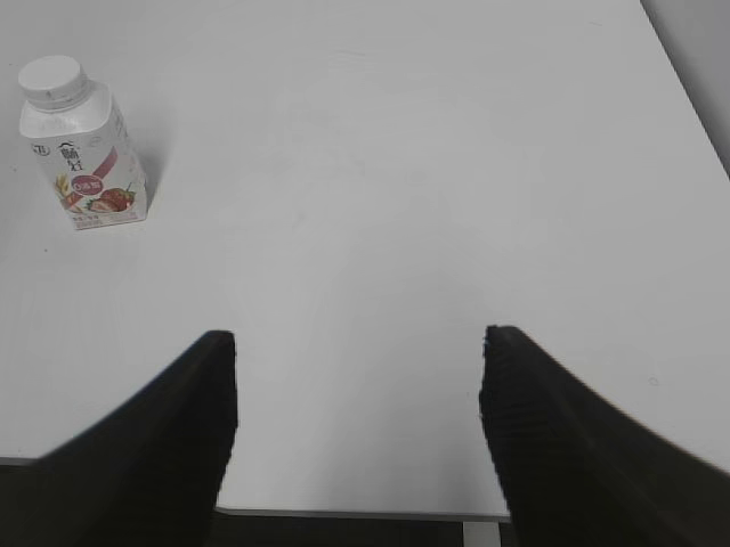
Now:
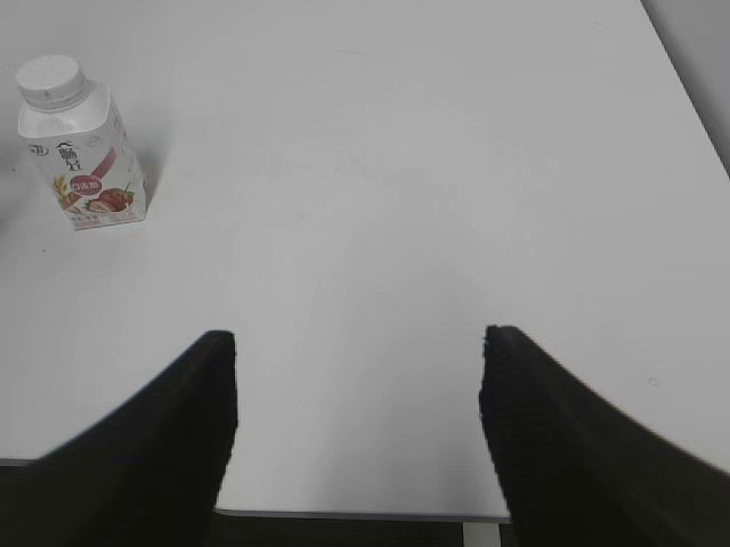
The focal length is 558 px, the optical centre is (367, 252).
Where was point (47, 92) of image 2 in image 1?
[49, 93]
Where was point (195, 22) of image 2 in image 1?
[196, 22]
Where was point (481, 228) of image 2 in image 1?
[482, 228]
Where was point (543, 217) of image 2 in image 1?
[543, 217]
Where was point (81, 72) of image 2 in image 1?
[82, 72]
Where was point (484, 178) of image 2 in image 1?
[484, 178]
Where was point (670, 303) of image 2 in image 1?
[669, 304]
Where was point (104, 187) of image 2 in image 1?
[105, 187]
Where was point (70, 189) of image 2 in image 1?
[71, 189]
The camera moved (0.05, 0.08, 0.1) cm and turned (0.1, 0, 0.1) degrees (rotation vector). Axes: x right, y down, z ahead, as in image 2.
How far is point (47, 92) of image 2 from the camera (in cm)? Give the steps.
Same point in image 1: (49, 93)
Lens distortion: small
Corrected for the turn = (49, 93) rotated by (-0.1, 0, -0.1) degrees = (49, 95)
Parallax in y = 95 - 92 = 3 px, too small to triangulate
Depth ≈ 34.1 cm
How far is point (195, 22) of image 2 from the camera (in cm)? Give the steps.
Same point in image 1: (196, 22)
Lens distortion: small
Corrected for the turn = (196, 22) rotated by (-0.1, 0, -0.1) degrees = (196, 23)
Parallax in x = 196 - 195 = 1 px, too small to triangulate
Depth ≈ 60.2 cm
